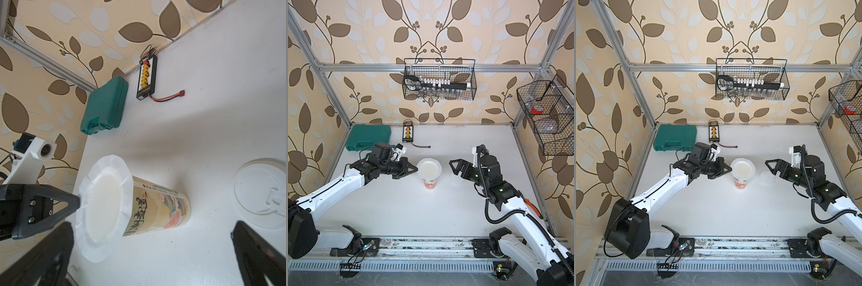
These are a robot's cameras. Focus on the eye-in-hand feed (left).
how far ahead along the gripper direction is the round translucent leak-proof paper at (103,205)
Tell me briefly.
It's 8.9cm.
Am I, at my fingertips, closer than 10cm to the stiff white lid at (269,193)? Return a boolean.
False
The round translucent leak-proof paper at (103,205): left or right of the hand? Tell me briefly.
I'd say left.
